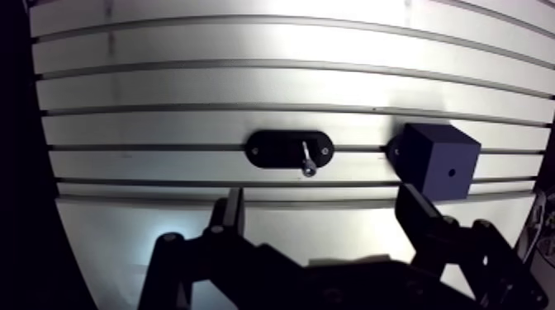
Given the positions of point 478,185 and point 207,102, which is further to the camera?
point 478,185

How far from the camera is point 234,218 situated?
0.135 metres

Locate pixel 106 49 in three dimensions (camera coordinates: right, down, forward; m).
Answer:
(-0.186, -0.127, 0.322)

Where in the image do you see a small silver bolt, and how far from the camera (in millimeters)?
(308, 158), 344 millimeters

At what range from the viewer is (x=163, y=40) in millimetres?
323

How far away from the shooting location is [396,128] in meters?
0.373

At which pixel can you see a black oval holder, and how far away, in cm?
[272,148], 36.1 cm

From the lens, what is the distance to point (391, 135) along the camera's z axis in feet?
1.237

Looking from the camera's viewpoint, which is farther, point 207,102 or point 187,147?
point 187,147

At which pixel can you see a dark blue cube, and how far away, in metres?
[442,161], 0.316 metres

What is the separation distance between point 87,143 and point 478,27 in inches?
21.08

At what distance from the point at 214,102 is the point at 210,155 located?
66mm

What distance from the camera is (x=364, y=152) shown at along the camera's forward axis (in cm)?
38.6

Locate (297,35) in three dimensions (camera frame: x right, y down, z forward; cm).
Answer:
(3.5, -13.5, 32.6)

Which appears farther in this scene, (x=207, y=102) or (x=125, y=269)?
(x=125, y=269)

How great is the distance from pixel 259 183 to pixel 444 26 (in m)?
0.311

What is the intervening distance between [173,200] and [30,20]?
0.314 m

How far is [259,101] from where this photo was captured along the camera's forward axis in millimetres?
355

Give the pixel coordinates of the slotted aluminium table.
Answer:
(248, 83)

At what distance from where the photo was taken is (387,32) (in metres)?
0.327

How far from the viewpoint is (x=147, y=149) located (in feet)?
1.230
